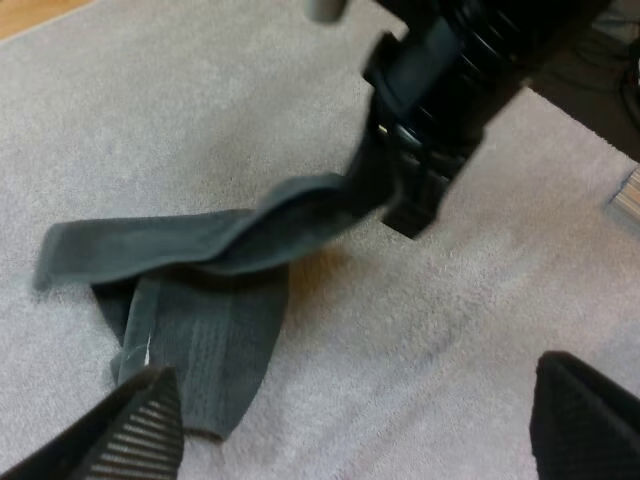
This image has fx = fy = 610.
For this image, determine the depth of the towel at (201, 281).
Close to 47.9 centimetres.
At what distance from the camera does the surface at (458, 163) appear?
Depth: 29.8 centimetres.
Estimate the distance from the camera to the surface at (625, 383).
Close to 50.1 centimetres.
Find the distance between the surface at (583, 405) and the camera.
Roughly 8.3 centimetres from the viewpoint.
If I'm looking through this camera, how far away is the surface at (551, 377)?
I'd estimate 9.3 centimetres.
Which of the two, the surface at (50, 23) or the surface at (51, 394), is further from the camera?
It would be the surface at (50, 23).
